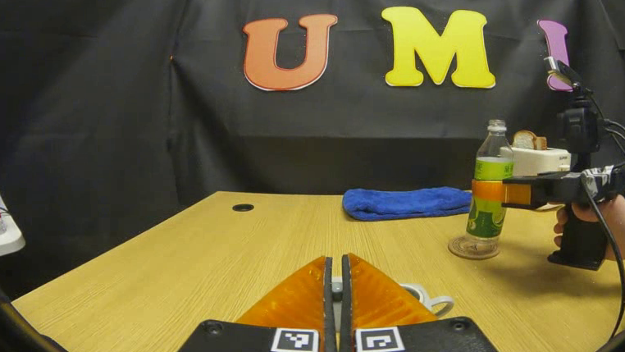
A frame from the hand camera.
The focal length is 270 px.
Input: What distance is there between pixel 169,262 and the coaster at 473,249? (in centimetres)
It may not be in the frame, in which case answer "NOT_FOUND".
Output: 42.3 cm
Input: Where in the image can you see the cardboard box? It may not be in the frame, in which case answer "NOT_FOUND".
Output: NOT_FOUND
Input: Of the wooden table at 203,260 and pixel 184,174, which one is farther from the camera? It may not be in the frame, in which case answer "NOT_FOUND".
Output: Pixel 184,174
